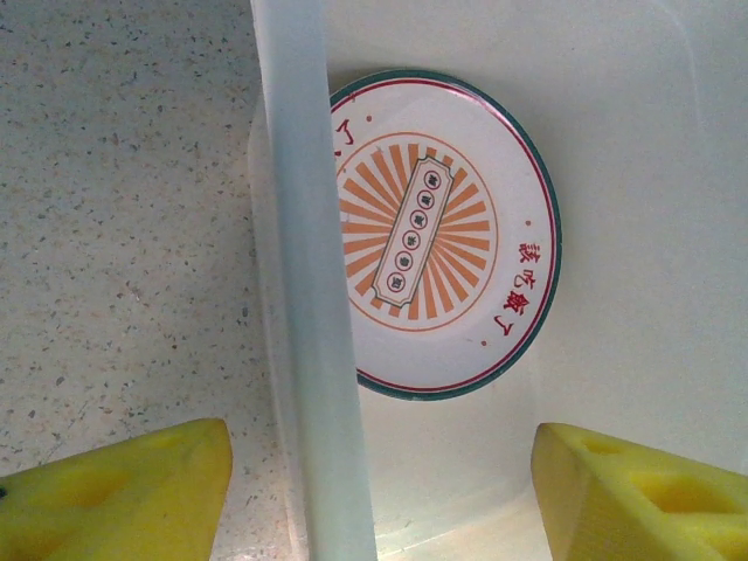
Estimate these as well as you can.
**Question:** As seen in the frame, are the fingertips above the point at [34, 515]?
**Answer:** yes

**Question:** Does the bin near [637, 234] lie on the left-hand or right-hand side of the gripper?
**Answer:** right

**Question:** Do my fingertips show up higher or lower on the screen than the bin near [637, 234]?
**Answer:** lower

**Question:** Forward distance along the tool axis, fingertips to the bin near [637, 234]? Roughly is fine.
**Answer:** 17 cm

